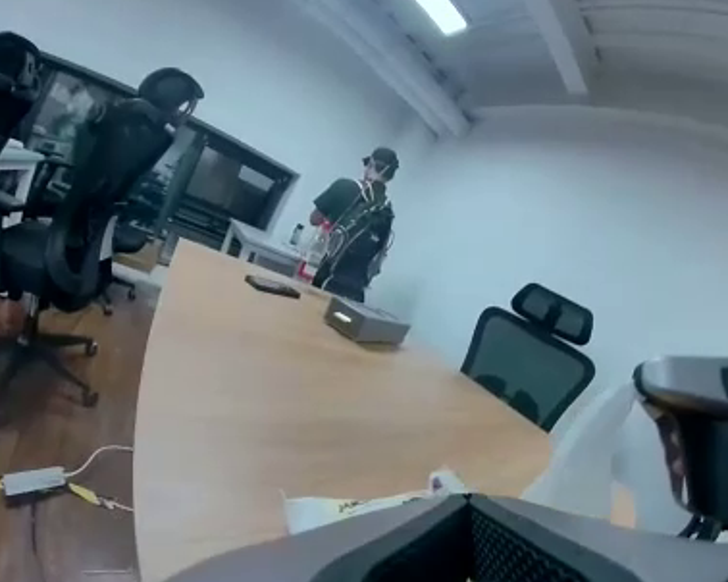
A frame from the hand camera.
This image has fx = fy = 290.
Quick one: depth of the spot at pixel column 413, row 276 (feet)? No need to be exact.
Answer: From the lens, the spot at pixel column 413, row 276 is about 8 feet away.
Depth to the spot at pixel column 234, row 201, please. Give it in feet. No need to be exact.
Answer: The depth of the spot at pixel column 234, row 201 is 10 feet.
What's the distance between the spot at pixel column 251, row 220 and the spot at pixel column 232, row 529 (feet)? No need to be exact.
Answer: Taking depth into account, the spot at pixel column 251, row 220 and the spot at pixel column 232, row 529 are 11 feet apart.
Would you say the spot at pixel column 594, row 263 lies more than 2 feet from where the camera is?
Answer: Yes
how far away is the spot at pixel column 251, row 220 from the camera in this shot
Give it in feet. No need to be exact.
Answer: The spot at pixel column 251, row 220 appears at a camera distance of 10 feet.
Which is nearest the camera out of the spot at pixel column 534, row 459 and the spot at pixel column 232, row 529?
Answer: The spot at pixel column 534, row 459 and the spot at pixel column 232, row 529 differ in depth, and the closer of them is the spot at pixel column 232, row 529.
